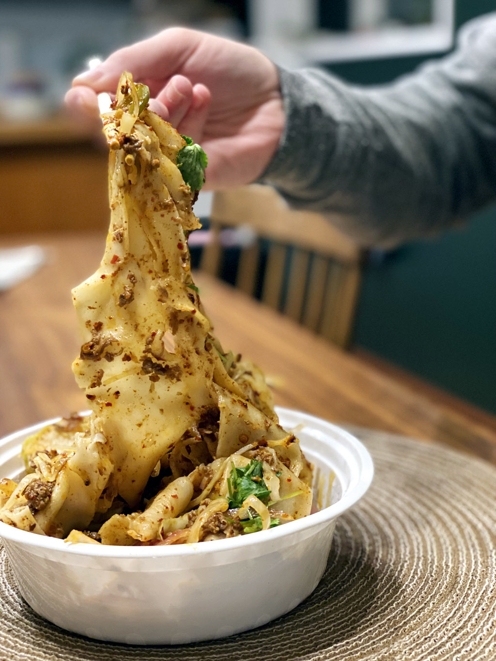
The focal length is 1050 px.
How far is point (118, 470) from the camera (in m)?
0.525
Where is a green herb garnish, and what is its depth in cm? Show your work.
Position in the image: (192, 164)
Edge pixels: (186, 135), (196, 190)
Size in pixels = √((196 - 186)² + (190 - 135)²) = 56 px
Physical size ≈ 2.8 cm
Distance from the camera = focal length · physical size / size in pixels = 1050 · 2.8 / 56 = 52.5 cm
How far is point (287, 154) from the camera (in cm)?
74.4
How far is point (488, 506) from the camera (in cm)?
60.3
